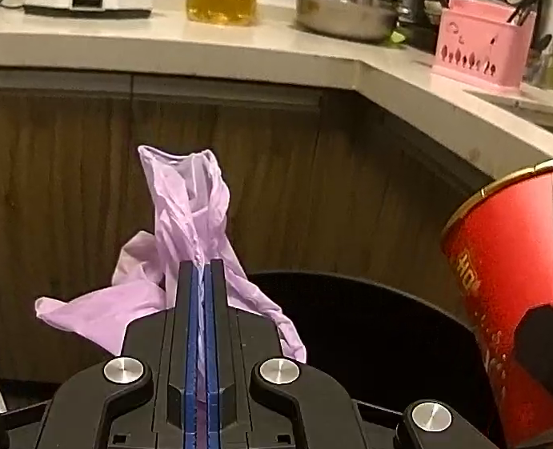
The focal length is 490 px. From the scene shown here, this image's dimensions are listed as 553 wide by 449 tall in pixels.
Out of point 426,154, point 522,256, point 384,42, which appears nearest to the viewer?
point 522,256

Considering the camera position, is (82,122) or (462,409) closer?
(462,409)

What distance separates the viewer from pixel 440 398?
0.291 metres

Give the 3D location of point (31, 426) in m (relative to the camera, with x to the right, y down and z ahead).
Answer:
(-0.040, 0.036, 0.072)

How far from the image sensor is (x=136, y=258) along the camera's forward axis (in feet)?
0.495

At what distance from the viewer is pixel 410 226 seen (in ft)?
2.046

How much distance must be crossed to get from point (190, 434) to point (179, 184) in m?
0.083

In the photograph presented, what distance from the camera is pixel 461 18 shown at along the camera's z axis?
0.692 meters

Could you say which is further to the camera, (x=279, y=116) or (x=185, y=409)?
(x=279, y=116)

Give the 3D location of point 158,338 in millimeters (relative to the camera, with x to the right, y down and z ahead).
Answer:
(-23, 23, 94)

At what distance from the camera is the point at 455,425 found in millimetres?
73

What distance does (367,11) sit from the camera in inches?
39.29

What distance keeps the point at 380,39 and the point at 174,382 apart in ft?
3.624

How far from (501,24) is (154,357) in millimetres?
733

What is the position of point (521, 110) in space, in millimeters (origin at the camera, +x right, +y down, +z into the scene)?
(385, -161, 675)

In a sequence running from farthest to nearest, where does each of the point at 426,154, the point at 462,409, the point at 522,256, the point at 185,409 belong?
the point at 426,154 → the point at 462,409 → the point at 522,256 → the point at 185,409

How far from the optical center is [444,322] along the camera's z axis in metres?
0.292

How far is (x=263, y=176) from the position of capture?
78.1 cm

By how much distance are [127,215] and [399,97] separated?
1.472 feet

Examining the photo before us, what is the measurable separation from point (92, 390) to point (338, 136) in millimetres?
735

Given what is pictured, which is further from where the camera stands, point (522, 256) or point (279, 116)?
point (279, 116)

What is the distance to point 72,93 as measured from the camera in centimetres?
63.7

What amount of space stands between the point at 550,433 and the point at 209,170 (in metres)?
0.130
